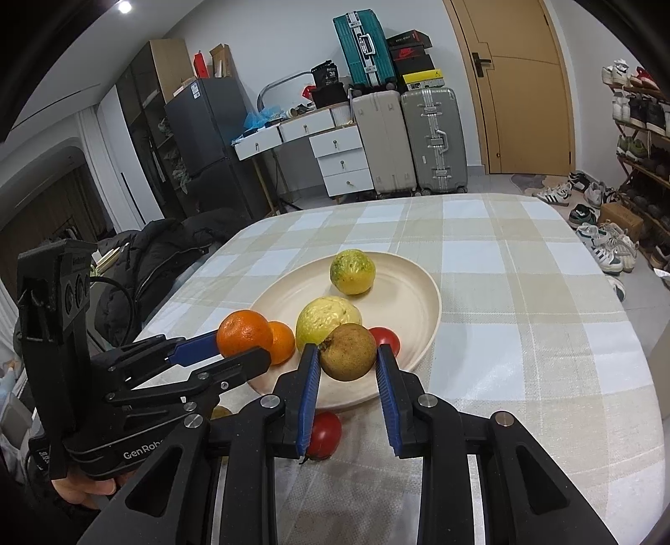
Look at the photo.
Estimate the camera's range to pixel x=322, y=479.
=> about 0.14 metres
Estimate the true distance between pixel x=322, y=479 and pixel x=167, y=193.
=> about 3.10 metres
What distance separates pixel x=186, y=203 from pixel x=277, y=191?
=> about 1.03 metres
